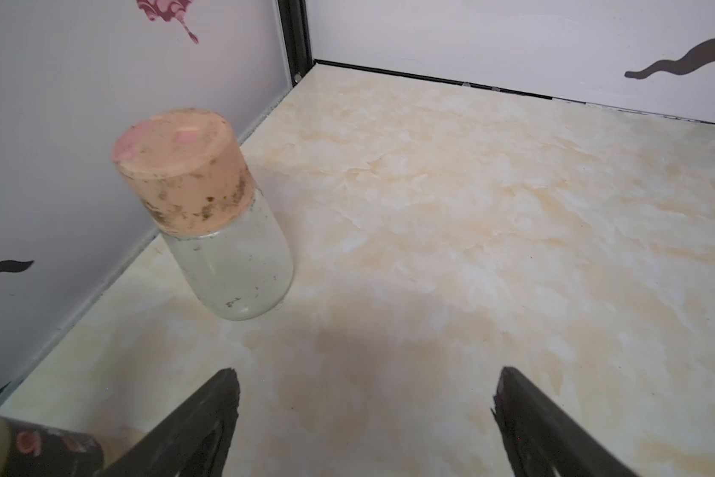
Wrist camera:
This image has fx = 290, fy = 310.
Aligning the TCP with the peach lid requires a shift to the left.
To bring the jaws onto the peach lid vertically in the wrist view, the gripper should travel 5.6 cm up.
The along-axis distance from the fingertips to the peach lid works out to 5.4 cm.
